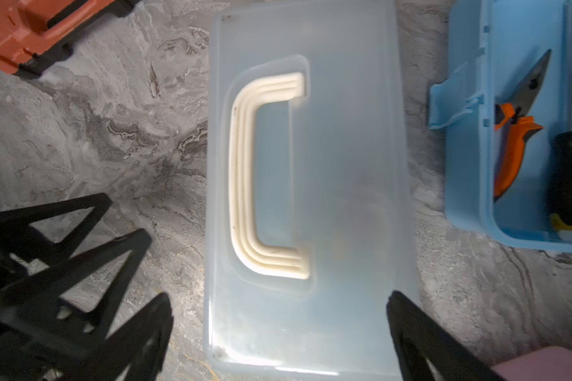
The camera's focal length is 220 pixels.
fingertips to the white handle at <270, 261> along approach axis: 6.2 cm
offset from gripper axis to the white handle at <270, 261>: left by 1.1 cm and down by 3.6 cm
